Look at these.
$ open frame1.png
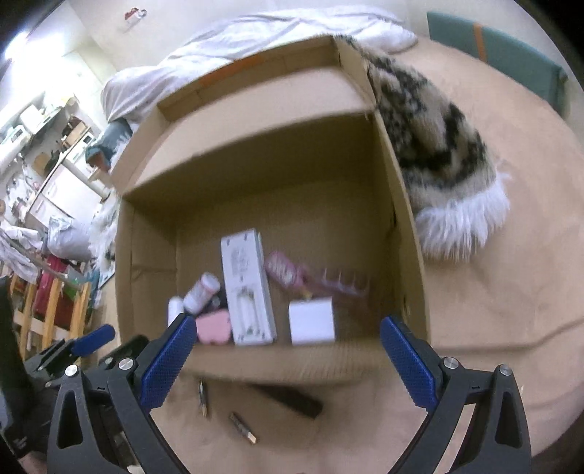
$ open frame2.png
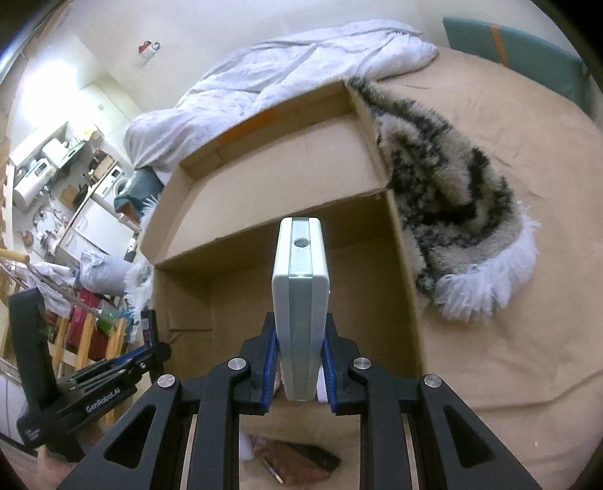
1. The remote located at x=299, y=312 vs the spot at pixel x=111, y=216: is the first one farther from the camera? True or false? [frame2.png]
False.
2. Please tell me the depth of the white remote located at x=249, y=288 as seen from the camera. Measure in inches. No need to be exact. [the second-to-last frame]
9 inches.
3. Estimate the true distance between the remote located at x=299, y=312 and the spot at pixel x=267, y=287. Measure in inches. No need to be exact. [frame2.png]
9 inches.
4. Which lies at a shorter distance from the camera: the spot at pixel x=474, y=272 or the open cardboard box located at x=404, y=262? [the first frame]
The open cardboard box located at x=404, y=262.
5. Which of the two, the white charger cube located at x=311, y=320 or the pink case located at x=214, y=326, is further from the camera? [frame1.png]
The pink case.
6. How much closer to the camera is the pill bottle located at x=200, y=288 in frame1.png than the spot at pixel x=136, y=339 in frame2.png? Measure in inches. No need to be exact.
40 inches.
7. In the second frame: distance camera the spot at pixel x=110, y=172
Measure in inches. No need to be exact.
79 inches.
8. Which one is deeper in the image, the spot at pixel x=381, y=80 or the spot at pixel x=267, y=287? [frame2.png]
The spot at pixel x=381, y=80.
